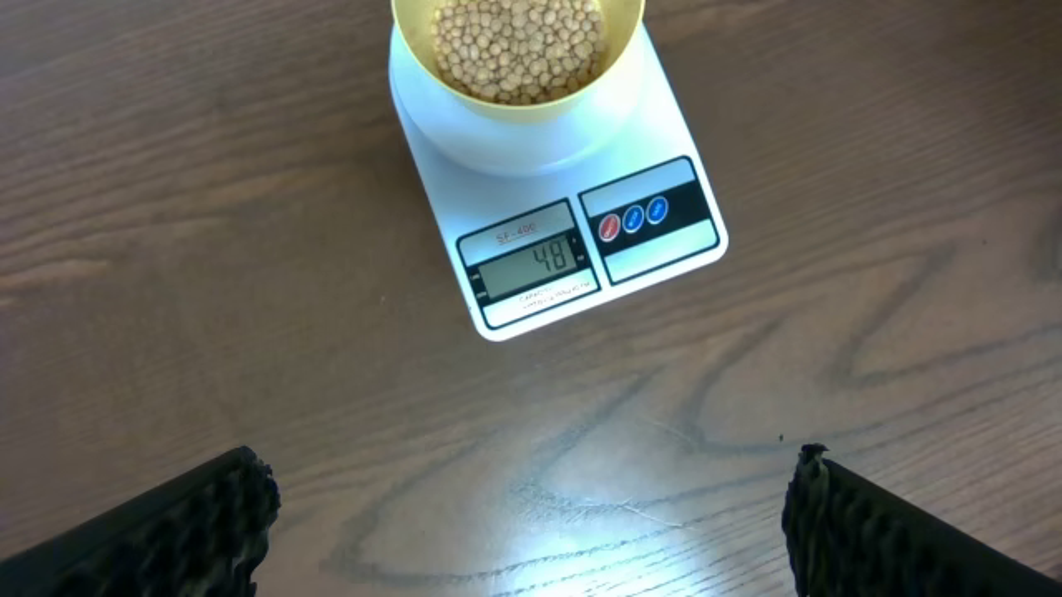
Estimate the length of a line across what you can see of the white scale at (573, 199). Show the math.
Physical size ≈ 15.1 cm
Opposite edges: (426, 193), (676, 104)
Apparent size = √((676 − 426)² + (193 − 104)²) = 265 px
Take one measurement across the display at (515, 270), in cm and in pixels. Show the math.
Physical size ≈ 5.2 cm
Opposite edges: (483, 283), (570, 250)
Apparent size = √((570 − 483)² + (283 − 250)²) = 93 px
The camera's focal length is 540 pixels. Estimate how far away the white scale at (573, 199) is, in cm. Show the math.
Depth = focal length × physical size ÷ apparent size = 540 × 15.1 ÷ 265 = 30.8 cm
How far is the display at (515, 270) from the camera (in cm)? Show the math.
Depth = focal length × physical size ÷ apparent size = 540 × 5.2 ÷ 93 = 30.2 cm
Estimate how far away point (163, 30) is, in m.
0.340
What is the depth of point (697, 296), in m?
0.318
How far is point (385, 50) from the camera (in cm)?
33.7
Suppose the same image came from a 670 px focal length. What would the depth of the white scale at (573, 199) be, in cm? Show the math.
Depth = focal length × physical size ÷ apparent size = 670 × 15.1 ÷ 265 = 38.2 cm
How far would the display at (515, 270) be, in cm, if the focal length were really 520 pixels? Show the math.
Depth = focal length × physical size ÷ apparent size = 520 × 5.2 ÷ 93 = 29.1 cm
